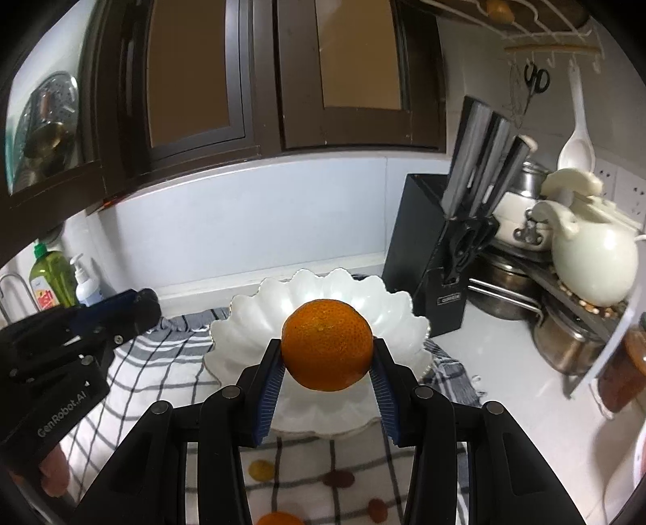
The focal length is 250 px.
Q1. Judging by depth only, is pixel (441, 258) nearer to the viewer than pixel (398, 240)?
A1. yes

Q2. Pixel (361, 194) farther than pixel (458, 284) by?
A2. around 9.4 cm

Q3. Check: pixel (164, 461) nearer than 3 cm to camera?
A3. no

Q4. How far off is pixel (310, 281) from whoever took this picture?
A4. around 41.7 cm

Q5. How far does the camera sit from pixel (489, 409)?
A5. around 6.3 cm

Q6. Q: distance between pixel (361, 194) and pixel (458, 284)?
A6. around 22.6 cm

